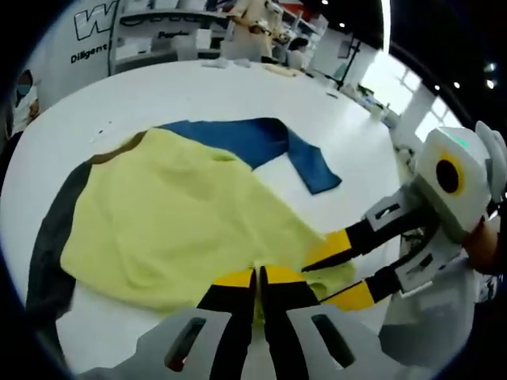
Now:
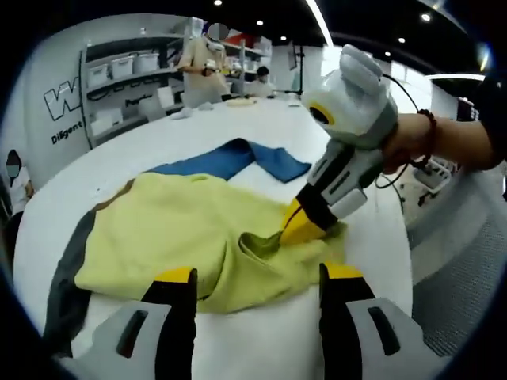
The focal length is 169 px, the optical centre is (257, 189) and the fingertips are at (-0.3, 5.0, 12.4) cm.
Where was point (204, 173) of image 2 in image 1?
[229, 152]
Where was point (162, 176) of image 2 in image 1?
[178, 138]
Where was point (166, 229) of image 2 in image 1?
[173, 219]
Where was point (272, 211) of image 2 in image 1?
[297, 231]
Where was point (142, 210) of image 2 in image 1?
[148, 180]
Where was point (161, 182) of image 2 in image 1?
[176, 147]
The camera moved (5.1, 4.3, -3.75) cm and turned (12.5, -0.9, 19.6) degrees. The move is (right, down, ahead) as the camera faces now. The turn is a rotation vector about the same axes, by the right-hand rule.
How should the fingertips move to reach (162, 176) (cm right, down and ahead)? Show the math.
In image 1: (178, 138)
Lens distortion: large, but it mostly cancels out here
Corrected for the turn = (178, 138) rotated by (-12.5, 0.9, -19.6) degrees = (177, 204)
Shift in y = 204 − 176 = 28 px
Pixels from centre = 204 − 189 = 15 px
Depth = (focal length × move down − pixels from centre × move ahead) / shift = (169 × 4.3 − 15 × (-3.75)) / 28 = (726.7 − (-56.25)) / 28 = 782.95 / 28 = 28.0 cm
Right of the camera ≈ -17.8 cm
Down from the camera ≈ -2.5 cm
From the fingertips = (right, down, depth) − fingertips = (-17.8, -2.5, 28.0) − (-0.3, 5.0, 12.4) = (-17.5, -7.5, 15.6) cm
Would the fingertips close on that exact spot? no
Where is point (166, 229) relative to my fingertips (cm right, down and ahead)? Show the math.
In image 1: (173, 219)
Lens distortion: large, but it mostly cancels out here
Corrected for the turn = (173, 219) rotated by (-12.5, 0.9, -19.6) degrees = (192, 287)
Shift in y = 287 − 229 = 58 px
Pixels from centre = 287 − 189 = 98 px
Depth = (focal length × move down − pixels from centre × move ahead) / shift = (169 × 4.3 − 98 × (-3.75)) / 58 = (726.7 − (-367.5)) / 58 = 1094.2 / 58 = 18.9 cm
Right of the camera ≈ -11.5 cm
Down from the camera ≈ 5.2 cm
From the fingertips = (right, down, depth) − fingertips = (-11.5, 5.2, 18.9) − (-0.3, 5.0, 12.4) = (-11.2, 0.2, 6.5) cm
Would the fingertips close on that exact spot? no
